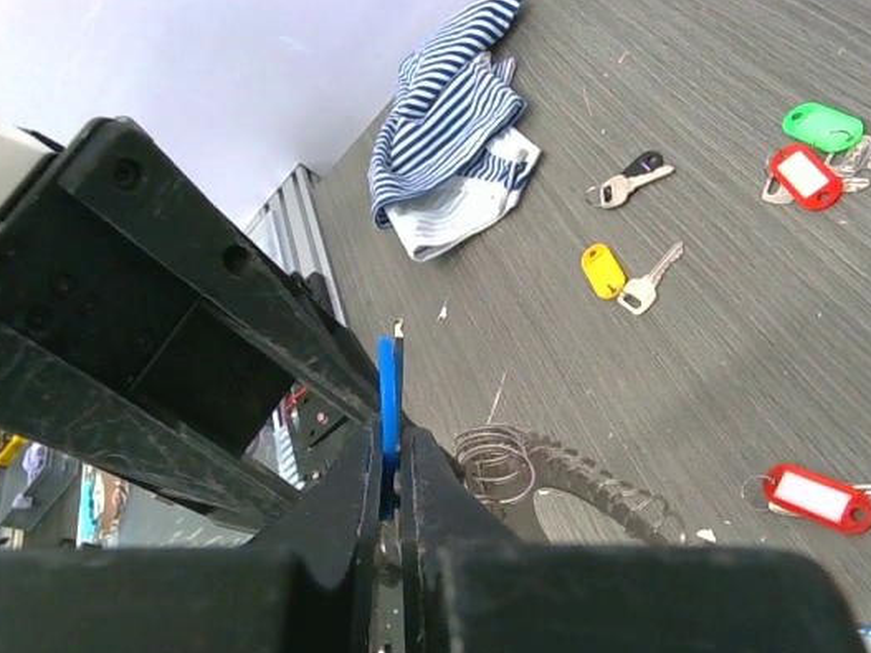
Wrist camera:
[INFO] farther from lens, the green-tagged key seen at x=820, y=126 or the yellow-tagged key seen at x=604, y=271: yellow-tagged key
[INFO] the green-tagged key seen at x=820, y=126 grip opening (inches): 1.0
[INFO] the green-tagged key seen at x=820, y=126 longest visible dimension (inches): 1.8
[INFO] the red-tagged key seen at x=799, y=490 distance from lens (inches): 12.4
